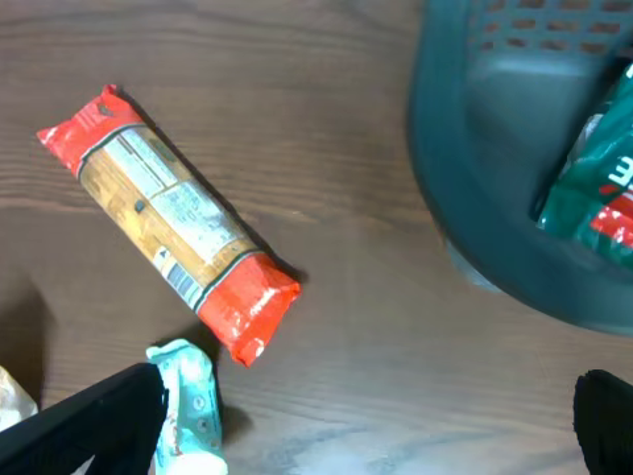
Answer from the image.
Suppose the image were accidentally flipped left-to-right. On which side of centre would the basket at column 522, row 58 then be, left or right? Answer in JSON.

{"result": "left"}

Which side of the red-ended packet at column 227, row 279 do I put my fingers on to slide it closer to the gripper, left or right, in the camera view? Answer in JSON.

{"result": "left"}

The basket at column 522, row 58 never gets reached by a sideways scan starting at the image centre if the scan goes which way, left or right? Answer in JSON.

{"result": "left"}

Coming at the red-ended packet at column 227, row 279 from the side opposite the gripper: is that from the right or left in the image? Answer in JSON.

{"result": "left"}

